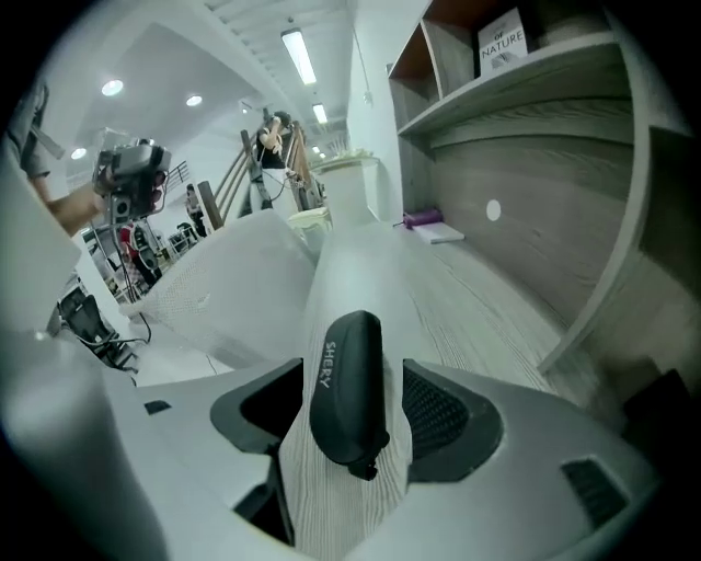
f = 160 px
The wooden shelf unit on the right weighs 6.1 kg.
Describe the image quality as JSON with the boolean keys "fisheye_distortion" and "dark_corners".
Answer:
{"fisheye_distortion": true, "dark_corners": true}
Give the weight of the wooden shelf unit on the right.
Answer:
The wooden shelf unit weighs 6.1 kg.
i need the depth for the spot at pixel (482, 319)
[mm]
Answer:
Approx. 215 mm
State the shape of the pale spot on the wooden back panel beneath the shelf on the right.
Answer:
The pale spot is round.
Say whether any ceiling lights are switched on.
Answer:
Yes, several are on.
